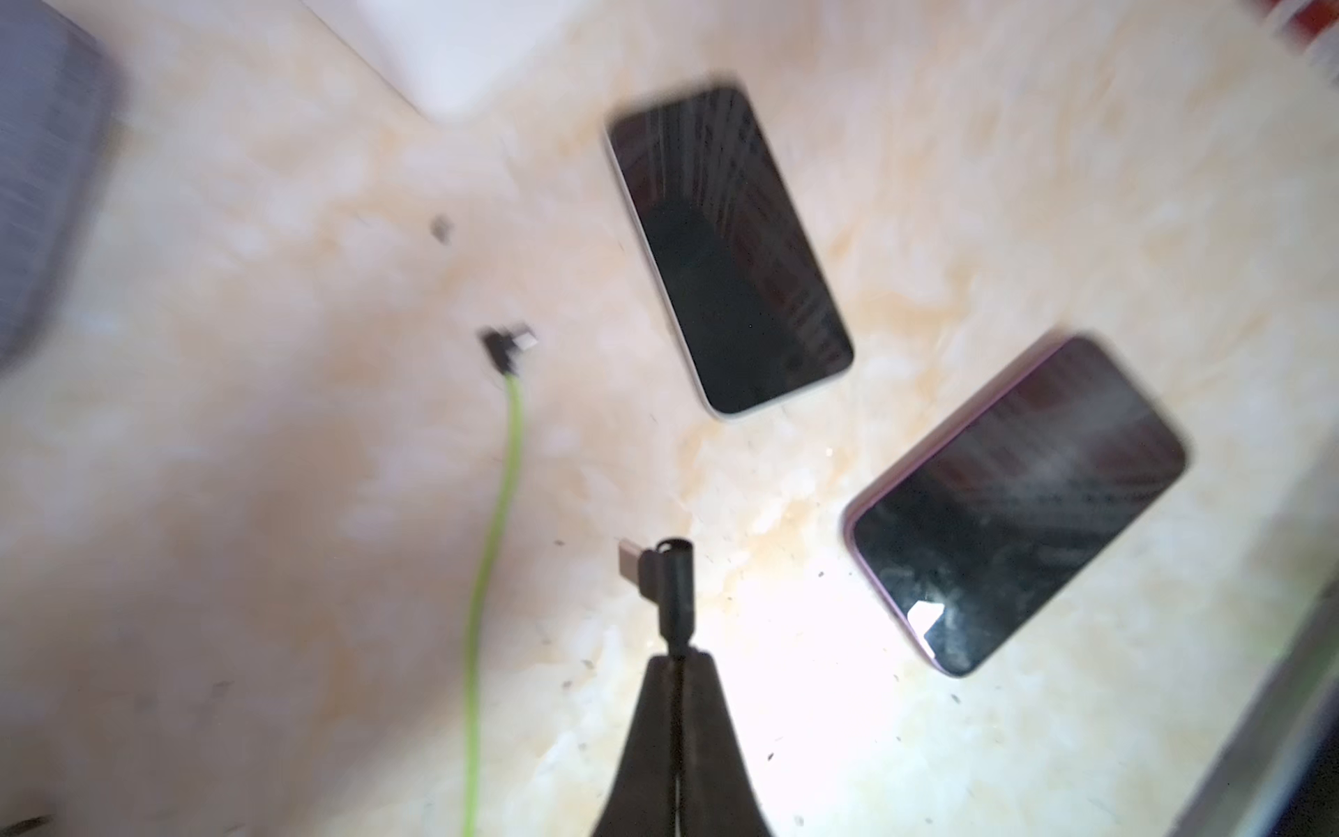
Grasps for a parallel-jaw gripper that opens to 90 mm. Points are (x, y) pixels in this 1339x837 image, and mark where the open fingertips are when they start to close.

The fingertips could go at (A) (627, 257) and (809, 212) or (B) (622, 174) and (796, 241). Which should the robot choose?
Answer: A

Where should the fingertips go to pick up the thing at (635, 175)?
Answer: [[633, 276], [810, 215]]

